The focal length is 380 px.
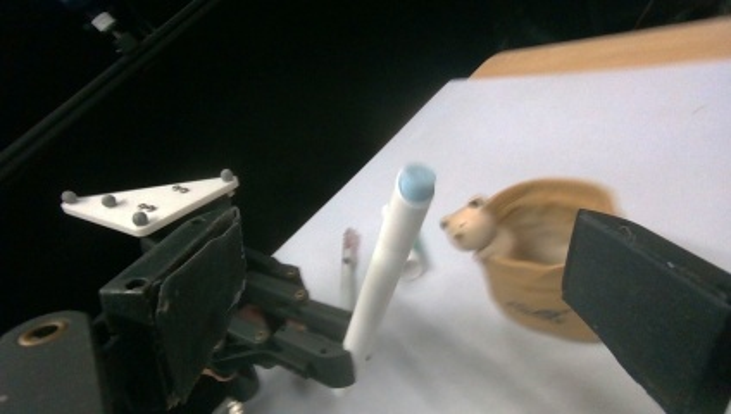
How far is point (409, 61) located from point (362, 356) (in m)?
1.261

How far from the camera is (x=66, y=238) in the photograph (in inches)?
37.31

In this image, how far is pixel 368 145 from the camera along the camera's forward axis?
4.182 feet

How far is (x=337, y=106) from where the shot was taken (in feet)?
3.923

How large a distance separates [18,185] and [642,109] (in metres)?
1.203

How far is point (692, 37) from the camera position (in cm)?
37.9

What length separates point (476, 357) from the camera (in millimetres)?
255

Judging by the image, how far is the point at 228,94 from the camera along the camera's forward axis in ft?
3.433

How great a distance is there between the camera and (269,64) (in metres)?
1.079

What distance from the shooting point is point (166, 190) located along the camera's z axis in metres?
0.204

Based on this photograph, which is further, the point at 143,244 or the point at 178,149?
the point at 178,149

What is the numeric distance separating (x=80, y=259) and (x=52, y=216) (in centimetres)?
12.7

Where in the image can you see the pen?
(385, 259)

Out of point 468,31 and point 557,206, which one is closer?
point 557,206

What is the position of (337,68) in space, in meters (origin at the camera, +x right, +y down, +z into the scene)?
(-0.087, -0.433, 1.170)

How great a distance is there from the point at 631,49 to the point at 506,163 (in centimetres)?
21.2

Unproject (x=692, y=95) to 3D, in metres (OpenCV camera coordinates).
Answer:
(0.266, -0.090, 0.303)

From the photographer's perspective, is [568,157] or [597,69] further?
[597,69]
